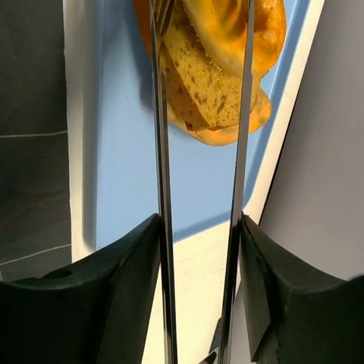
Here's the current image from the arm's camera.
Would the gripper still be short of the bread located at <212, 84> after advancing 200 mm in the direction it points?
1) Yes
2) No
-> 2
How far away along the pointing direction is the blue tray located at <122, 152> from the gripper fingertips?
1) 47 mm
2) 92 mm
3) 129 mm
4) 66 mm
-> 2
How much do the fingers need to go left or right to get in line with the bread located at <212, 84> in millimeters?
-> 6 mm to the right.
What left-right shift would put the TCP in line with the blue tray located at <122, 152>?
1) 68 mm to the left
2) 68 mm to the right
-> 1
